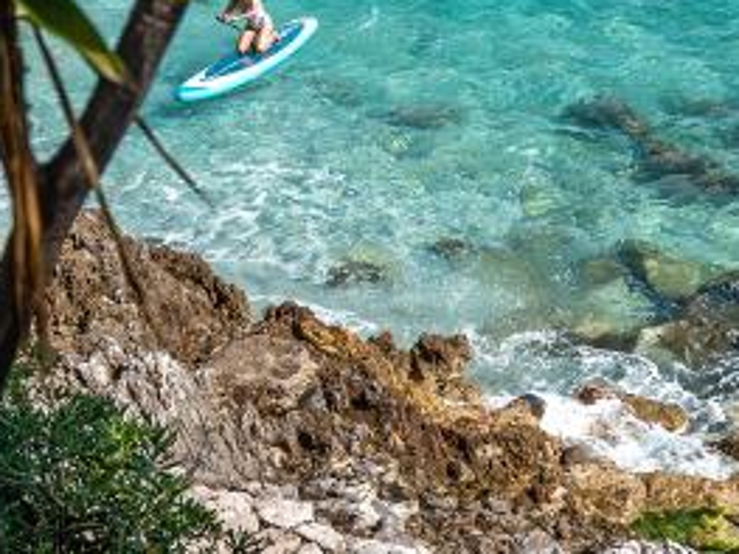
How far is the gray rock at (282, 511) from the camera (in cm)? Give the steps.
Opposite edges: (256, 509), (314, 517)
Real size ≈ 34.9 cm
Apparent size = √((314 - 256)² + (517 - 509)²) = 59 px
Focal length ≈ 1800 px
Distance from the camera = focal length · real size / apparent size = 1800 · 34.9 / 59 = 1064.7 cm
